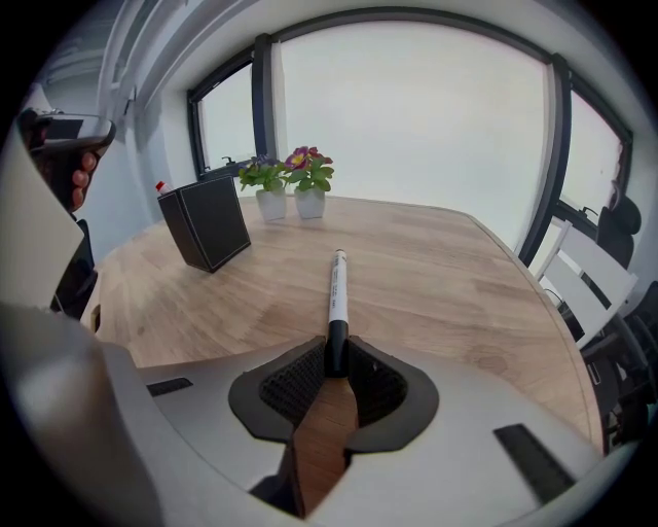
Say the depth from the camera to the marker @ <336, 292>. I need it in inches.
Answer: Roughly 5 inches from the viewpoint.
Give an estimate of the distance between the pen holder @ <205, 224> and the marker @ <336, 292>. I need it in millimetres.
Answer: Approximately 184 millimetres.
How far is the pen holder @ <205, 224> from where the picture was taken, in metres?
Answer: 0.16 metres from the camera.
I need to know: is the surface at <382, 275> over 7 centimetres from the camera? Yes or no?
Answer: yes
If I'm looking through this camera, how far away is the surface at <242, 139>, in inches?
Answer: It's 33 inches away.
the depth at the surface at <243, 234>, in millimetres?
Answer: Close to 226 millimetres.
